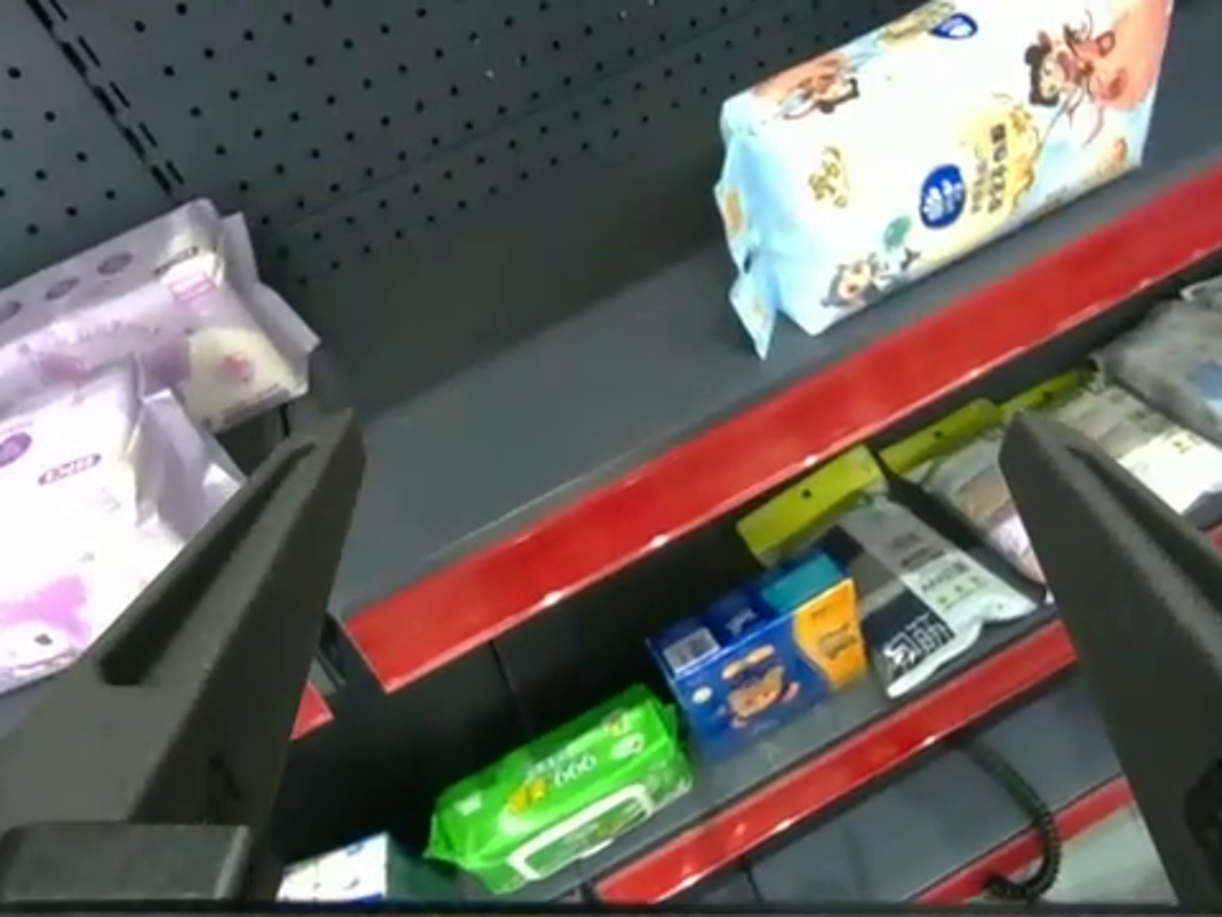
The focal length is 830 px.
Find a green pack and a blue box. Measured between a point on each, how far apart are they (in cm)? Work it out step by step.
Green pack: at (579, 788), depth ≈ 60.7 cm
Blue box: at (759, 658), depth ≈ 62.8 cm
Offset across the image ≈ 16.3 cm
Depth offset = 62.8 - 60.7 = 2.1 cm
Straight-line distance = sqrt(offset across the image^2 + depth offset^2) = sqrt(16.3^2 + 2.1^2) = 16.4 cm
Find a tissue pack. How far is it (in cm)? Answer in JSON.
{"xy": [935, 131], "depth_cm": 36.5}
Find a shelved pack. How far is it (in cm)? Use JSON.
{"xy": [159, 296], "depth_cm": 42.8}
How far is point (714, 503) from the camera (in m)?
0.398
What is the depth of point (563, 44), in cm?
54.0
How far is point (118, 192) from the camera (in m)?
0.496
